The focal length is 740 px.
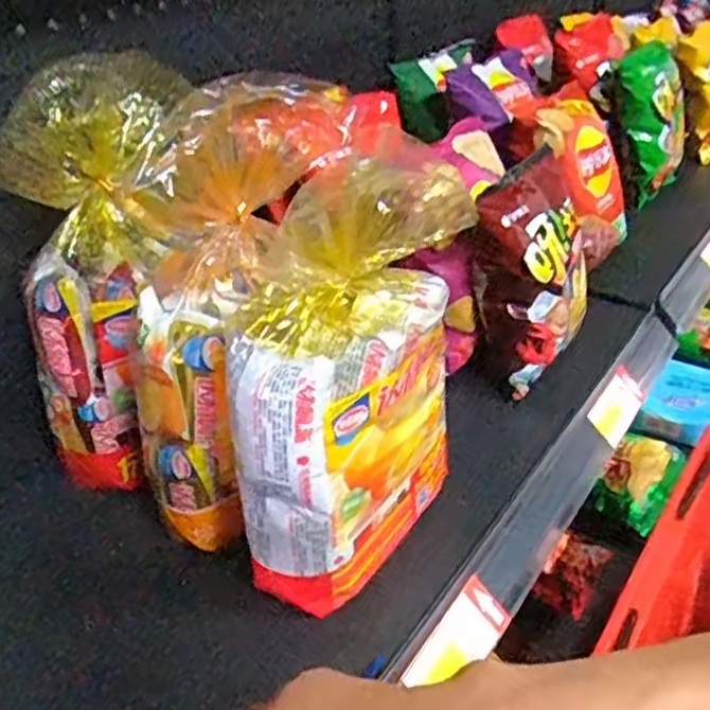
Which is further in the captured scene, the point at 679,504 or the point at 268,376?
the point at 679,504

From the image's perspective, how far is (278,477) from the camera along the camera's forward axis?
0.407m

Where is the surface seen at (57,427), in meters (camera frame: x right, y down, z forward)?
(-0.217, 0.053, 0.540)

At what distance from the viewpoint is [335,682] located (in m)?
0.336

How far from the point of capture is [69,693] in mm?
553

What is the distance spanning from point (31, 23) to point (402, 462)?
1.233 ft

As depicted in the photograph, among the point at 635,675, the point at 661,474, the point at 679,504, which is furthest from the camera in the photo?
the point at 661,474

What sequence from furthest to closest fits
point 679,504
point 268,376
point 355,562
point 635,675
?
point 679,504
point 355,562
point 268,376
point 635,675

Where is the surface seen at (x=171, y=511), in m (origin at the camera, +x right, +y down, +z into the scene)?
(-0.123, 0.105, 0.496)

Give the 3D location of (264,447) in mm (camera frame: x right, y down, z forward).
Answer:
(-49, 50, 399)

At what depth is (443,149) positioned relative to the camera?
652 millimetres

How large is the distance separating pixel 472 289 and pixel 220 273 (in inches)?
10.25

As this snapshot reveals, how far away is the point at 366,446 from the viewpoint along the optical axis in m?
0.429

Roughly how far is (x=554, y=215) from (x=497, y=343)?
0.121m

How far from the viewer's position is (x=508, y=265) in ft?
2.013

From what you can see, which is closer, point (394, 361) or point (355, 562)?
point (394, 361)

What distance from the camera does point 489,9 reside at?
0.867 metres

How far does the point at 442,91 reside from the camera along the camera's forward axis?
794mm

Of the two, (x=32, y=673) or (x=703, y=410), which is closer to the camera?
(x=32, y=673)

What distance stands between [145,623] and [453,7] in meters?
0.710

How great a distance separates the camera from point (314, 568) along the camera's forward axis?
44.6 cm

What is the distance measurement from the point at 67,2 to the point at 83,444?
1.004 ft

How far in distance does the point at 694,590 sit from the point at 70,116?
85.8 cm
